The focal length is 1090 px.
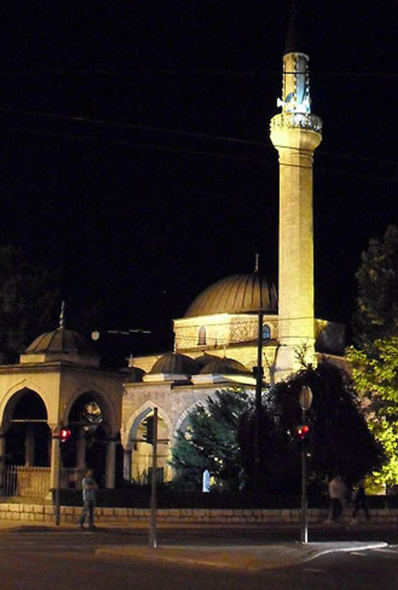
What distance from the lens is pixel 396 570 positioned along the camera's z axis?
14158 mm

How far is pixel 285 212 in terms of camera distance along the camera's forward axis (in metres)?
37.5

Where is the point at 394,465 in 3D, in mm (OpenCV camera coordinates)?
(5839, 5071, 32422)

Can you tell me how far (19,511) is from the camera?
91.0 ft

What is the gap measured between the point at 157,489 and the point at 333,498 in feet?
22.2

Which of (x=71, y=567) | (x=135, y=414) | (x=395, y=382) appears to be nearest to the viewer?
(x=71, y=567)

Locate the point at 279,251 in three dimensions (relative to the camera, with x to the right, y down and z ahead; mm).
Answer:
(2818, -1528, 37857)

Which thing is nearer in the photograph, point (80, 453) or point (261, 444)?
point (261, 444)

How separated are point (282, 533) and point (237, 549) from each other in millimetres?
7688

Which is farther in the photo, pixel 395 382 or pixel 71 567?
pixel 395 382

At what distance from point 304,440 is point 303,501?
122cm

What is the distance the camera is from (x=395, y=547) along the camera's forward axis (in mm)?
19205

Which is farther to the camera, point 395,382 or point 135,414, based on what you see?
point 135,414

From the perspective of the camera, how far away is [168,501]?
28.8m

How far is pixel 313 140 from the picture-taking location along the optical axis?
37.9 m

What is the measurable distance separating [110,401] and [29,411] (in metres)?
6.12

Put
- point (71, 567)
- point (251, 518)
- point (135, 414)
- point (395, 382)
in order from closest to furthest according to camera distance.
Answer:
point (71, 567) < point (251, 518) < point (395, 382) < point (135, 414)

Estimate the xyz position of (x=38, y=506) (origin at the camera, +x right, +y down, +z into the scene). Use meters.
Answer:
(-4.08, 5.36, 27.62)

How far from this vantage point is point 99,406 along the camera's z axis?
121 feet

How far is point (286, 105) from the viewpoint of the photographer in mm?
38547

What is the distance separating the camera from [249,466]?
30.5m

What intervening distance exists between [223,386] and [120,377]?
3.99 metres

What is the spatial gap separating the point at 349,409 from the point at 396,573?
16429mm
